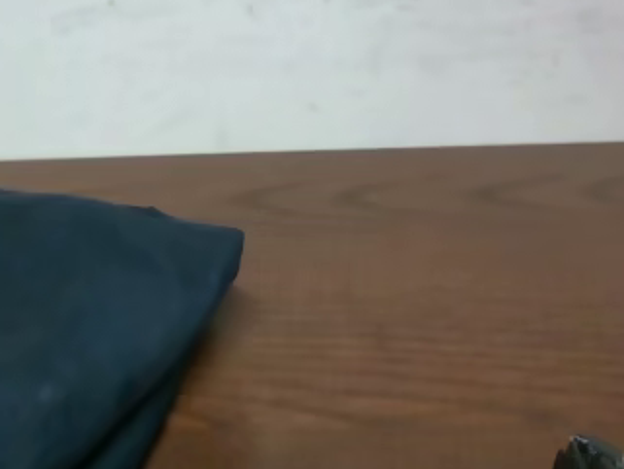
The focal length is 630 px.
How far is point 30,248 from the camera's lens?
32.4cm

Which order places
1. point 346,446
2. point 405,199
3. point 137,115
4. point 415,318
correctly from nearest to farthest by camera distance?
point 346,446
point 415,318
point 405,199
point 137,115

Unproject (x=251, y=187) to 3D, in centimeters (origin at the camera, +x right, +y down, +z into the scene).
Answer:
(-5.3, -4.0, 54.7)

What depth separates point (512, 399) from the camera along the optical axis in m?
0.337

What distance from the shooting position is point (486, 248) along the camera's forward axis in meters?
0.463

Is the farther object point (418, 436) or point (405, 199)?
point (405, 199)

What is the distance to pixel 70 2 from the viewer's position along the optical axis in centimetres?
54.0

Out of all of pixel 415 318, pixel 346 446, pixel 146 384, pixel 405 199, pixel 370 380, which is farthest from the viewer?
pixel 405 199

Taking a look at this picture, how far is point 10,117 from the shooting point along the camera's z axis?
58.7cm

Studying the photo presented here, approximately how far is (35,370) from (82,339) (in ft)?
0.084

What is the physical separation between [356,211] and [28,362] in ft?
1.017

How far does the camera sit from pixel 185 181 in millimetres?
559

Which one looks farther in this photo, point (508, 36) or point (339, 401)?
point (508, 36)

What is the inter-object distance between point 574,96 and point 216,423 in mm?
456

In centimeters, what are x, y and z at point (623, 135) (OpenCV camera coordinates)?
(28.9, -9.2, 61.7)

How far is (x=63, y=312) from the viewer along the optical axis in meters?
0.283

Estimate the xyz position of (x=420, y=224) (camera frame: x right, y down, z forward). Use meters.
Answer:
(0.082, -0.007, 0.493)

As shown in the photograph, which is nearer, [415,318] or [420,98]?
[415,318]

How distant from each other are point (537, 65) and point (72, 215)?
1.426 feet

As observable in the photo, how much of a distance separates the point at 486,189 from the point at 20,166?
43.3 cm

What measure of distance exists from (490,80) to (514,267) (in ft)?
0.711

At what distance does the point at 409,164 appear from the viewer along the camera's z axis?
22.96 inches

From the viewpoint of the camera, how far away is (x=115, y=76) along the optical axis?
572mm
